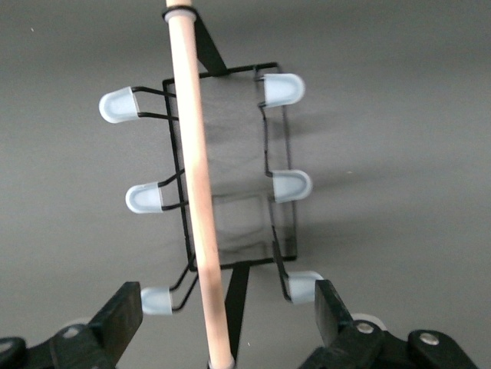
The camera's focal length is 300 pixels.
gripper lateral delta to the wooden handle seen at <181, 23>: 26 mm to the left.
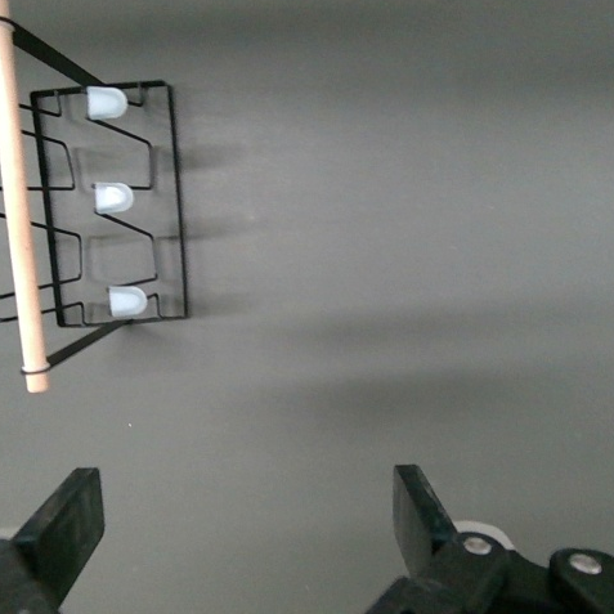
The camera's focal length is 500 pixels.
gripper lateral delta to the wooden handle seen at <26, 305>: 159 mm to the left.
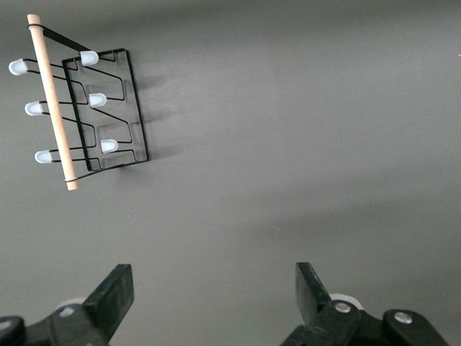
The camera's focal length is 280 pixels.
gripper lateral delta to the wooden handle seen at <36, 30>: 266 mm to the left.
